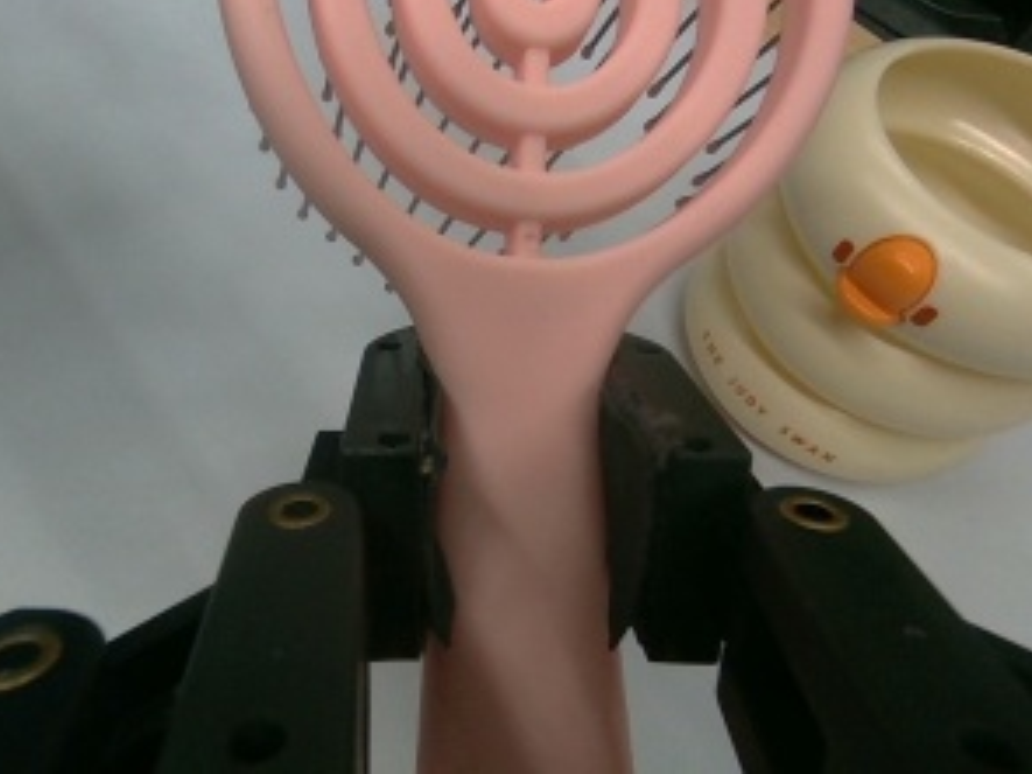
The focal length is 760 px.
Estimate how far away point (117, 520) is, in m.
0.208
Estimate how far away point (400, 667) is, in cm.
19.6
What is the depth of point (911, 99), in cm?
21.2
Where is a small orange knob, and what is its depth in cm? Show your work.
Pixel: (886, 278)
Edge pixels: (864, 254), (914, 304)
Size in pixels = √((914 − 864)² + (304 − 254)²) = 71 px
True size ≈ 1.5 cm
Distance = focal length × true size / size in pixels = 760 × 1.5 / 71 = 16.1 cm
